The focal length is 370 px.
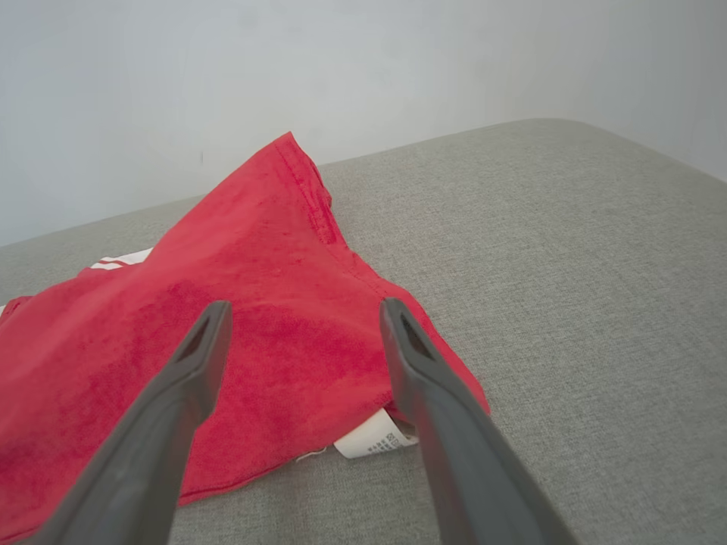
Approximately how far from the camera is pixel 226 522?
0.14m

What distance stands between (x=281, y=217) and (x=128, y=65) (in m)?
0.42

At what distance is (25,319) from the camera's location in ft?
0.69

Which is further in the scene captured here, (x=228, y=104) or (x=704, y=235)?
(x=228, y=104)

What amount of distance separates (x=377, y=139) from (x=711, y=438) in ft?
1.78

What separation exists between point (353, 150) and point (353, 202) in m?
0.31

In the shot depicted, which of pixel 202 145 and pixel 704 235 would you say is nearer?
pixel 704 235

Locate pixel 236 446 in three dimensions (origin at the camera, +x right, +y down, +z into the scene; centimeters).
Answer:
(-5.9, 8.2, 16.4)

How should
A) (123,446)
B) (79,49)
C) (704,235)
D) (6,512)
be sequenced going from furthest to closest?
(79,49) > (704,235) > (6,512) > (123,446)

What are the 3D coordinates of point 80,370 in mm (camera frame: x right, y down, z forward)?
(-147, 51, 173)

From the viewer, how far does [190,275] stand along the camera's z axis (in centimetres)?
20.2

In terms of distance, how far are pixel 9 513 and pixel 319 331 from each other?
170 mm

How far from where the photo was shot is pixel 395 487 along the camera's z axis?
14.8 cm

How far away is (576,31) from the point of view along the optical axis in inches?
22.58

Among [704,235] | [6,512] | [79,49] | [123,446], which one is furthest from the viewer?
[79,49]

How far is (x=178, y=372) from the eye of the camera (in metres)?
0.08

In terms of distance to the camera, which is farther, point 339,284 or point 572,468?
point 339,284

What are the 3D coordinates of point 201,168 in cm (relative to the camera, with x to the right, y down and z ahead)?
(-25.6, -16.6, 57.5)

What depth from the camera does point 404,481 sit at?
149 mm

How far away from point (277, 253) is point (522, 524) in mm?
205

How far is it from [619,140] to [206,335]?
453 mm

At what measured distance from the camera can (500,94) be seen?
603 millimetres

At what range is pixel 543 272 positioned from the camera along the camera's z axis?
232mm
